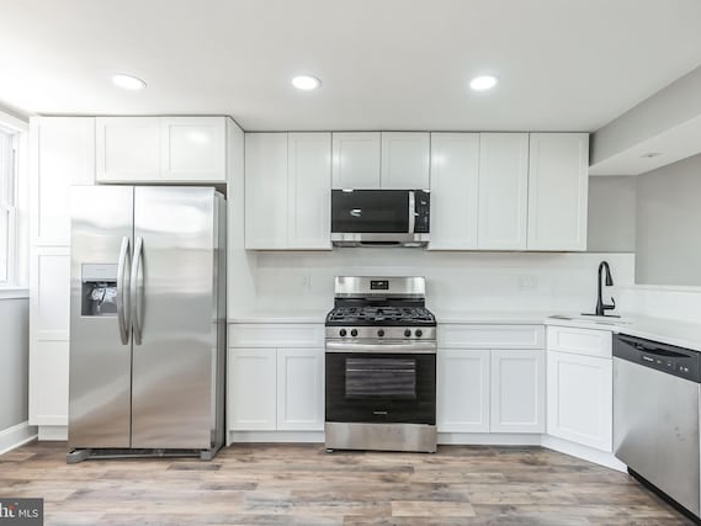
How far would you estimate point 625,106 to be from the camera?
8.82 ft

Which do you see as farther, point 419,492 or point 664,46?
point 419,492

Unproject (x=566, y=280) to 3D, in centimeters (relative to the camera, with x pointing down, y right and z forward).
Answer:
(15, 185, 355)

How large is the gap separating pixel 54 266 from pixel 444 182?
2952mm

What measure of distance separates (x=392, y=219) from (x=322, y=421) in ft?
5.18

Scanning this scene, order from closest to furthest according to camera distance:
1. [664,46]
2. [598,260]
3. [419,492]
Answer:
[664,46] → [419,492] → [598,260]

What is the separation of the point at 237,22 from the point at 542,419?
3.11 meters

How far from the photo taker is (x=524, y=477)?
2.55 m

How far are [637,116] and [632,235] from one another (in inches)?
46.7

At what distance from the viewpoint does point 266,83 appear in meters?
2.43

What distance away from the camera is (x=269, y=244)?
331cm

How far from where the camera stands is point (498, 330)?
3.01m

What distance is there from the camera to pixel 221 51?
207cm

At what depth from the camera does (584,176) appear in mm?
3203

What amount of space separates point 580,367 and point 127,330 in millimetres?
3036

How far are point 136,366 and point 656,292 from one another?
12.4 ft

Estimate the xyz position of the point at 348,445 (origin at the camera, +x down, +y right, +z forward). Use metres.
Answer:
(1.27, -0.02, 2.88)

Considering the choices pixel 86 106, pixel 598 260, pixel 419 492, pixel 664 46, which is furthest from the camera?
pixel 598 260

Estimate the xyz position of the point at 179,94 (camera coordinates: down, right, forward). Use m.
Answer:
(-1.06, -1.07, 2.60)

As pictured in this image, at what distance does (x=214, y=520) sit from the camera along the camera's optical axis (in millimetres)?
2087

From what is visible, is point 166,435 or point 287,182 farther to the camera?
point 287,182

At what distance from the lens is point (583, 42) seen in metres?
1.95
